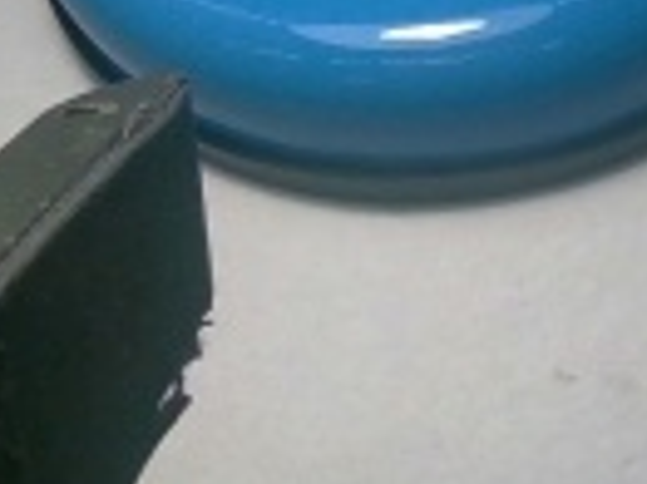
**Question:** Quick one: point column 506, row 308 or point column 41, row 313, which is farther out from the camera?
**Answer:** point column 506, row 308

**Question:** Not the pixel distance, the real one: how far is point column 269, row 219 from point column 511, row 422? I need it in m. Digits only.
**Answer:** 0.047

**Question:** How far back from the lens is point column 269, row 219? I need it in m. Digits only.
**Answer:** 0.160

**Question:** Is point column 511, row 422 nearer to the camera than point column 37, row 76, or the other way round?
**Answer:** point column 511, row 422

